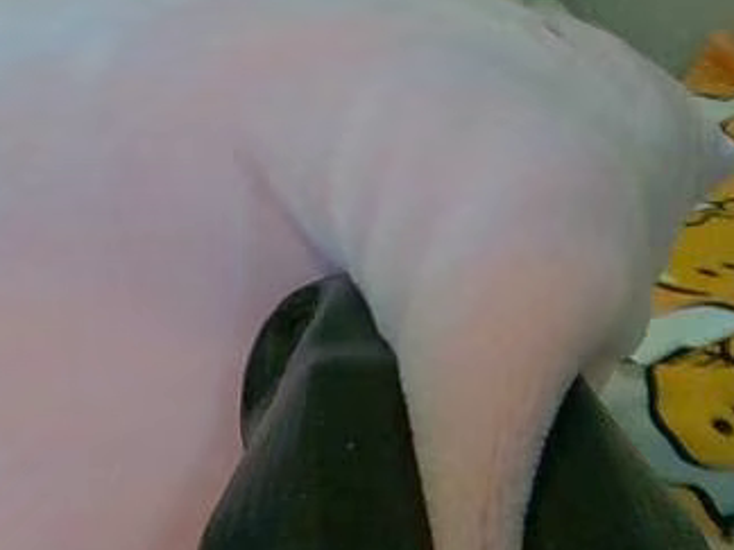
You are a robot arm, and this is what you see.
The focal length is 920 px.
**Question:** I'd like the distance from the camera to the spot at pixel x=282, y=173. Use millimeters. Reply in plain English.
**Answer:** Seen from the camera, the spot at pixel x=282, y=173 lies at a depth of 109 mm.

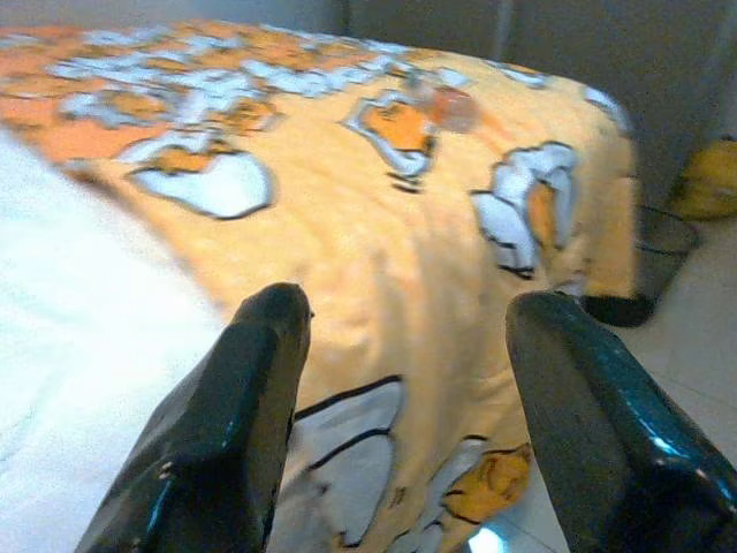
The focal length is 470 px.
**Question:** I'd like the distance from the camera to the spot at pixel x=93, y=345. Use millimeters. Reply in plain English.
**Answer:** Seen from the camera, the spot at pixel x=93, y=345 lies at a depth of 300 mm.

